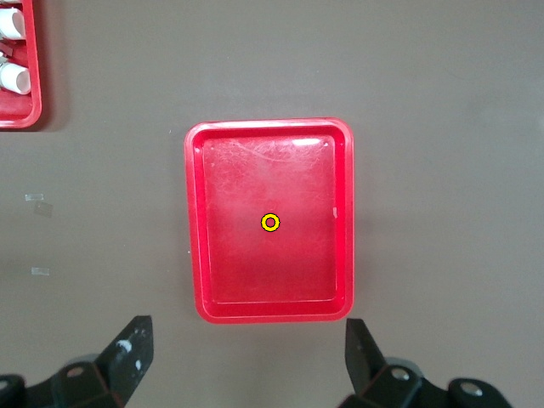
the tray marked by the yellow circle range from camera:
56 centimetres.
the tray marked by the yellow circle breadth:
27 centimetres.
